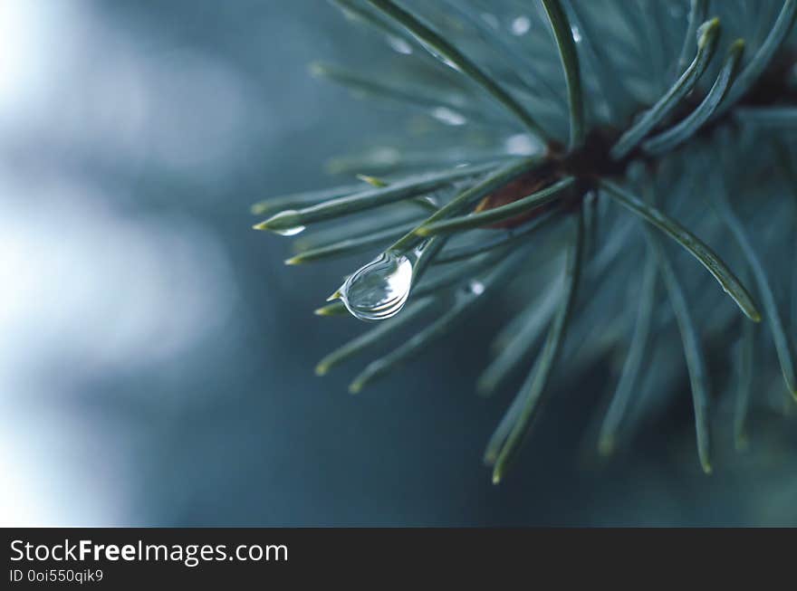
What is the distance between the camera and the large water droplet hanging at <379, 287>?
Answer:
About 3.1 inches from the camera.
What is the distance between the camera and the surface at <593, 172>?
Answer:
About 3.6 inches from the camera.
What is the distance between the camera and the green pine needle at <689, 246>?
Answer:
About 3.1 inches from the camera.
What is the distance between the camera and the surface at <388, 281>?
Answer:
About 3.1 inches from the camera.
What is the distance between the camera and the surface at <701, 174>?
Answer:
About 3.9 inches from the camera.
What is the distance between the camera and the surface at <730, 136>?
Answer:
About 4.1 inches from the camera.
